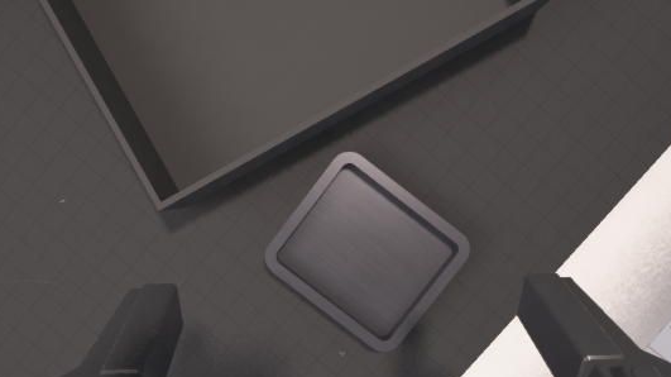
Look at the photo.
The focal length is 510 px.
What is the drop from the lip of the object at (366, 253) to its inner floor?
0.8 cm

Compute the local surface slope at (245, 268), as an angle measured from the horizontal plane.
0°

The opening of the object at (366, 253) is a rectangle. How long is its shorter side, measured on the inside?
5.5 cm

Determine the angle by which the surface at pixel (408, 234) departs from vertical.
90°

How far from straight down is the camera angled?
1°

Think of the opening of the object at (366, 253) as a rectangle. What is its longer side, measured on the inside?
6.3 cm

